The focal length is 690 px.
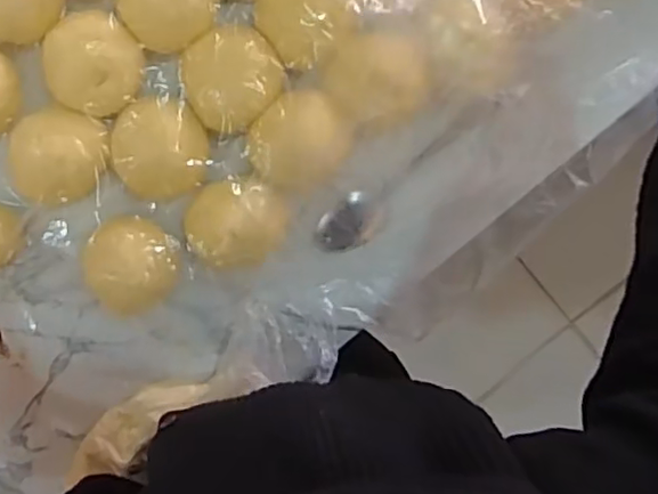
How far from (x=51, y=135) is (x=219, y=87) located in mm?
123

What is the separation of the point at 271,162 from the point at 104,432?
0.245m

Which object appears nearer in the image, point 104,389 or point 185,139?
point 185,139

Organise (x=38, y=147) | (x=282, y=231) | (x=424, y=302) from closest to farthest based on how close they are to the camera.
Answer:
1. (x=38, y=147)
2. (x=282, y=231)
3. (x=424, y=302)

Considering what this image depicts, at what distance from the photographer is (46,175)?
18.37 inches

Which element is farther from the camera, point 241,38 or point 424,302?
point 424,302

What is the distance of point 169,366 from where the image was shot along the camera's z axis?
542mm

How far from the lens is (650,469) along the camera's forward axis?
22.4cm

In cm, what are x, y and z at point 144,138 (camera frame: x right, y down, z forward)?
(-12.9, -7.6, 47.1)

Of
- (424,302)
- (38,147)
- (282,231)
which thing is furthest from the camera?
(424,302)

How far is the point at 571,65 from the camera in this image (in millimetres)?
521

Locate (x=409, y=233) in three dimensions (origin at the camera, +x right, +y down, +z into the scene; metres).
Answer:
(0.061, -0.011, 0.546)

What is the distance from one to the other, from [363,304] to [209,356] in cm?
12.8

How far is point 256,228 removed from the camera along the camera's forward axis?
49.2cm

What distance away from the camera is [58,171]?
1.526 ft

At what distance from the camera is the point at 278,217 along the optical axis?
501mm

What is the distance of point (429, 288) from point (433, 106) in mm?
145

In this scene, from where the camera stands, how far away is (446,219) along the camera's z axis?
547mm

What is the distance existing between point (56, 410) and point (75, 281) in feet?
0.350

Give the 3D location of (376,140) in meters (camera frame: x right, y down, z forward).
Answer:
(0.034, -0.077, 0.506)

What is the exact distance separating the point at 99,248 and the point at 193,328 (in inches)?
4.12

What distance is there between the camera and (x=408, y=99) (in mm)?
489
